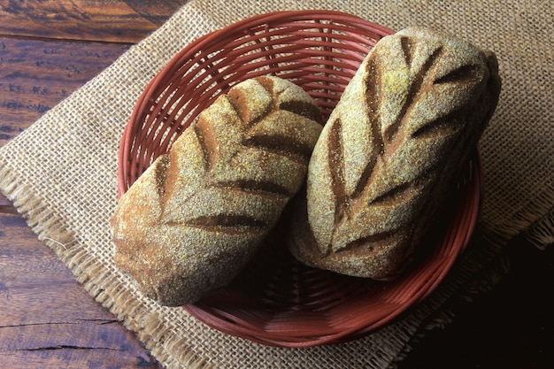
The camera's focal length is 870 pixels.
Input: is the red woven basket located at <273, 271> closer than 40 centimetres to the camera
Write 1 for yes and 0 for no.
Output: 0
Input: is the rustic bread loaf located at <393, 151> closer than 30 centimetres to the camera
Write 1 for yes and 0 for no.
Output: 0
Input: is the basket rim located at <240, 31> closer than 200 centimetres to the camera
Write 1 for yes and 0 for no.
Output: 1
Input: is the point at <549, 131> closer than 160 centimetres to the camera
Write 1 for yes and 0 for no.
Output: 1
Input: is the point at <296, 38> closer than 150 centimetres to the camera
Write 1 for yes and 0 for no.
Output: 1
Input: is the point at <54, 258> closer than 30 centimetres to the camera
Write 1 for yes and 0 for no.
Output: 0
